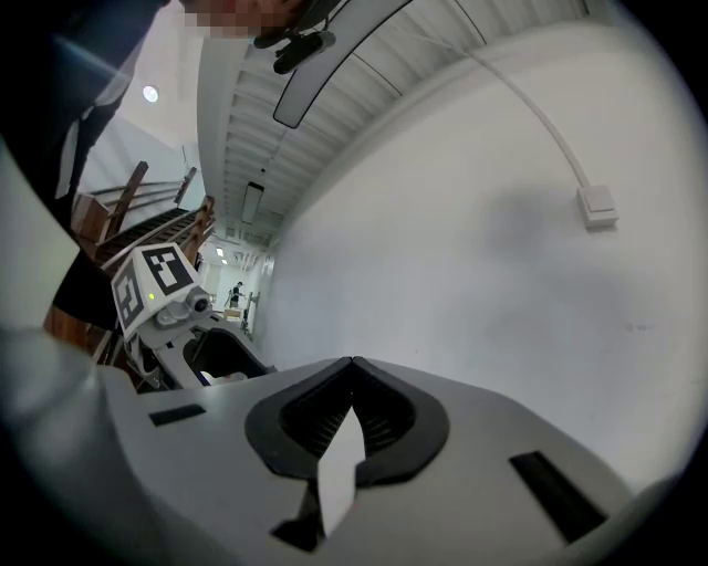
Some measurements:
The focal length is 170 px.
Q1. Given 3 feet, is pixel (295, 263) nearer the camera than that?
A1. nope

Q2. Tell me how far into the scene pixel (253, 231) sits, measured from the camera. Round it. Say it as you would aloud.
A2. ten feet

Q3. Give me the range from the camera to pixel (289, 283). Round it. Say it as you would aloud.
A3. five feet

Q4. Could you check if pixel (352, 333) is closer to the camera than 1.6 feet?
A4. nope

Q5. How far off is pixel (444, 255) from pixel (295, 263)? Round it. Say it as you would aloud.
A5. five feet

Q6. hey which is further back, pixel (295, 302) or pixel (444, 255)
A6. pixel (295, 302)

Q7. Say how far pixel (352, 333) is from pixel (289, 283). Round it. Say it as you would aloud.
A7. four feet

